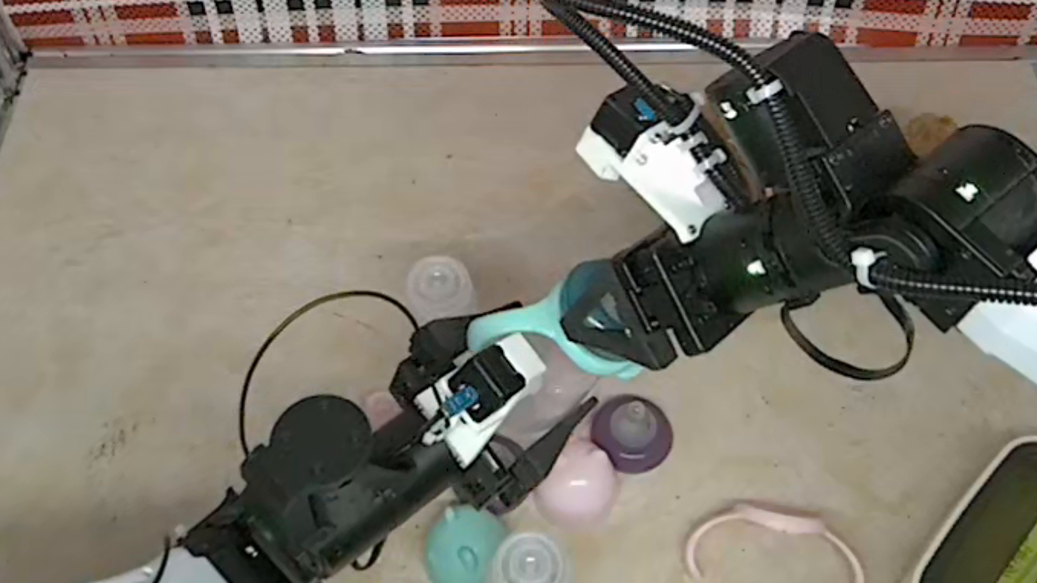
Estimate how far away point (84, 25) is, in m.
1.260
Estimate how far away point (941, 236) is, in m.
0.476
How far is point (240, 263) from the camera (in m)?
1.071
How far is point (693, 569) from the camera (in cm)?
86.5
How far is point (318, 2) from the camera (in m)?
1.259
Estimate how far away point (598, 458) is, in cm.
89.2
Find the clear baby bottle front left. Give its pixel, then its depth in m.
(529, 568), 0.746 m
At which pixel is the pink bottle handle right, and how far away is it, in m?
(776, 519), 0.849 m
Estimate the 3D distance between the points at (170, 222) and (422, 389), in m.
0.496
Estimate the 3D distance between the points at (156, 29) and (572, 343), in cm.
78.0
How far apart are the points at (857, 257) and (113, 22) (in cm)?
98.9
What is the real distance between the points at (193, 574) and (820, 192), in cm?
39.0
